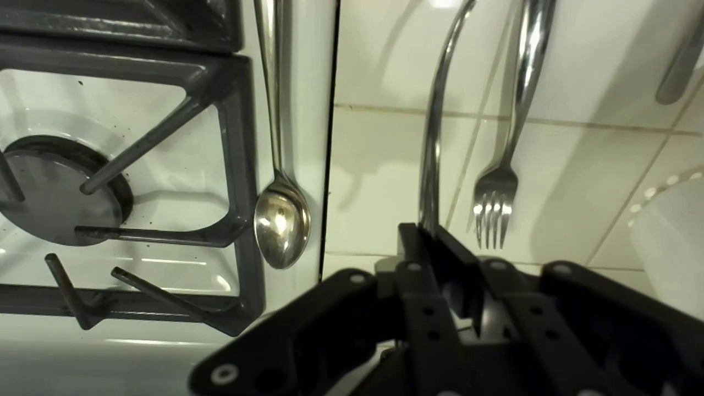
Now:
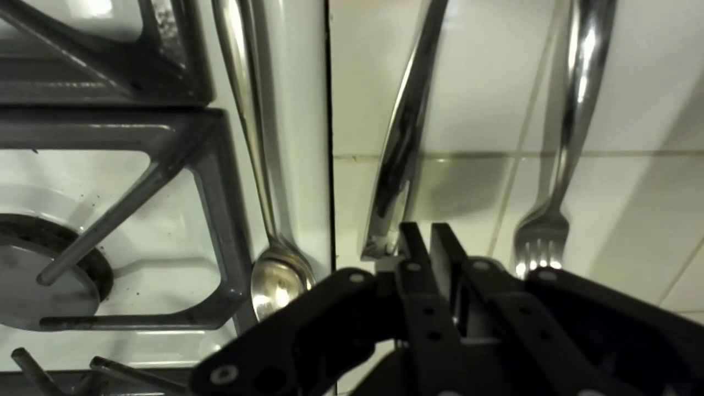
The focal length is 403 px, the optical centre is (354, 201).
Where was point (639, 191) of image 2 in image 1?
[574, 156]
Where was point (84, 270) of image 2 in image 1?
[112, 191]
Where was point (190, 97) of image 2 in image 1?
[226, 41]
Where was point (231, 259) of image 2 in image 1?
[241, 189]
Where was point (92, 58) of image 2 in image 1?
[158, 2]
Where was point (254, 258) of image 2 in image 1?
[259, 191]
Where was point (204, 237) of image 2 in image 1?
[217, 171]
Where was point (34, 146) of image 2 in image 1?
[92, 73]
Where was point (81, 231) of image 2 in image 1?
[112, 156]
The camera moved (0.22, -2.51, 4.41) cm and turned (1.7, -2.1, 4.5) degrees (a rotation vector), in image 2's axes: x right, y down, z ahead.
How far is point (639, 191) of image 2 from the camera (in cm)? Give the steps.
Same point in image 1: (574, 156)
Lens distortion: small
With the camera's turn undone = (574, 156) rotated by (-1.7, 2.1, -4.5) degrees = (589, 149)
Disparity in x = 589 - 639 = -50 px
Pixels from centre = 589 - 354 = 235 px
Depth = (focal length * move right - pixels from centre * move ahead) / disparity = (403 * 0.22 - 235 * 4.41) / (-50) = (88.66 - 1036.35) / (-50) = -947.69 / (-50) = 19.0 cm
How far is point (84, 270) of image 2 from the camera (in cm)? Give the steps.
Same point in image 1: (112, 191)
Lens distortion: small
With the camera's turn undone = (112, 191) rotated by (-1.7, 2.1, -4.5) degrees = (132, 221)
Disparity in y = 221 - 270 = -49 px
Pixels from centre = 221 - 201 = 20 px
Depth = (focal length * move down - pixels from centre * move ahead) / disparity = (403 * (-2.51) - 20 * 4.41) / (-49) = (-1011.53 - 88.2) / (-49) = -1099.73 / (-49) = 22.4 cm
